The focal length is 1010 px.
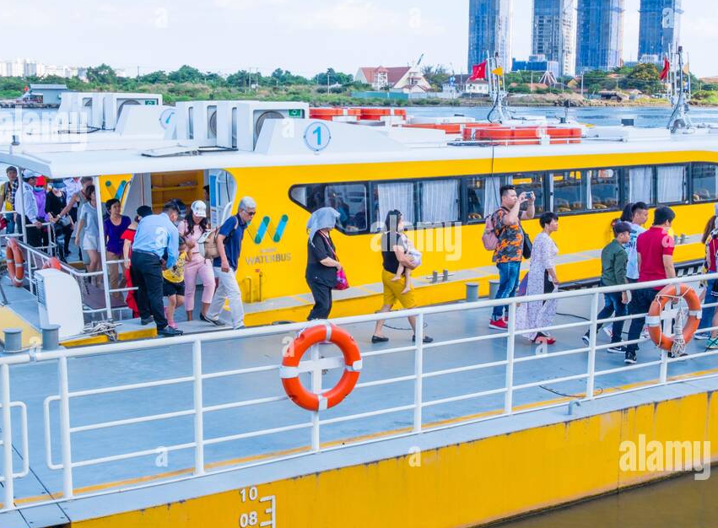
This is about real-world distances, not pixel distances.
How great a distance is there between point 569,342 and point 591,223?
3608mm

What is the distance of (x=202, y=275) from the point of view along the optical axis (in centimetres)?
1093

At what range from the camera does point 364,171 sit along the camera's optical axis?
1211 centimetres

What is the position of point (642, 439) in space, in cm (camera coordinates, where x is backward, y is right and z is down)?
(-878, 252, 155)

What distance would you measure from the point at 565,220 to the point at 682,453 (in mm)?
5092

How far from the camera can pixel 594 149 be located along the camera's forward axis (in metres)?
13.8

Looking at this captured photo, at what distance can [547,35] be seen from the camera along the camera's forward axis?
5601cm

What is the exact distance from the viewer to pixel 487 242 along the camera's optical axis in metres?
10.8

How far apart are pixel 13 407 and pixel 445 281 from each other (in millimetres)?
5810

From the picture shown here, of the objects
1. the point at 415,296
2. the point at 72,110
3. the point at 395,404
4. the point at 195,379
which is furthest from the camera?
the point at 72,110

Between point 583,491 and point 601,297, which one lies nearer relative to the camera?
point 583,491

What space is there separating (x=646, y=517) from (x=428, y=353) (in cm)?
277

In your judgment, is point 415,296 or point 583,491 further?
point 415,296

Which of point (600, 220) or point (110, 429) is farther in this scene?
point (600, 220)

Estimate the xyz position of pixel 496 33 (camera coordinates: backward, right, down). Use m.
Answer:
(-20.70, 2.84, -4.77)

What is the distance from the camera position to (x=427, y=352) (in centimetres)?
1033

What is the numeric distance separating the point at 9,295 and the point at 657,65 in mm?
14034

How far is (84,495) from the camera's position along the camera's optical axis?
6655 mm

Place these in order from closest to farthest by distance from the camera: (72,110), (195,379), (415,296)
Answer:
(195,379), (415,296), (72,110)

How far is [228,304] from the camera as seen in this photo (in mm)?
11102

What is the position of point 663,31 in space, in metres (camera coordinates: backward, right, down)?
(-55.18, 16.92, -12.93)

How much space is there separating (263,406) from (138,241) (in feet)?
8.50

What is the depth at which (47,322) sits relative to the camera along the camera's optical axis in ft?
34.4
